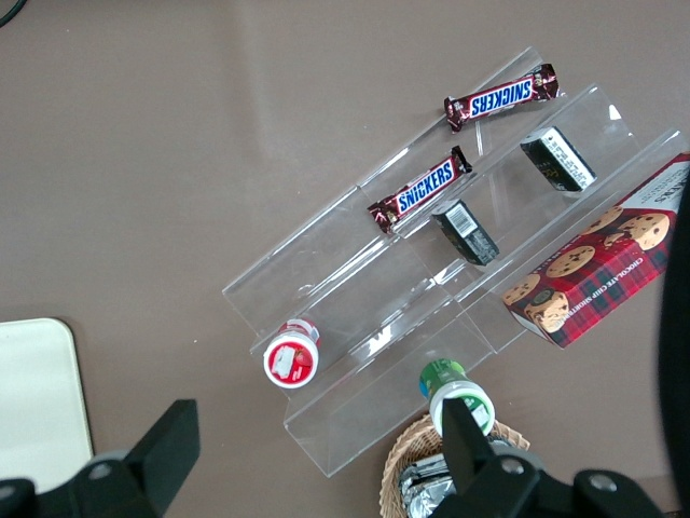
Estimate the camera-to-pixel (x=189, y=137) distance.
22.6 inches
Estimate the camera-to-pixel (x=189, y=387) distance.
23.8 inches
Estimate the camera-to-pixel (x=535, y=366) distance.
24.0 inches
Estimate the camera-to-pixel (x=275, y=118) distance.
22.6 inches
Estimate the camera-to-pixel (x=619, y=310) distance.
23.8 inches
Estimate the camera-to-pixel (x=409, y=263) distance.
23.5 inches
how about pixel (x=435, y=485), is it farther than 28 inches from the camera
Nope
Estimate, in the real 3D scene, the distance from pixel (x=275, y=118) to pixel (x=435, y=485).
20.5 inches
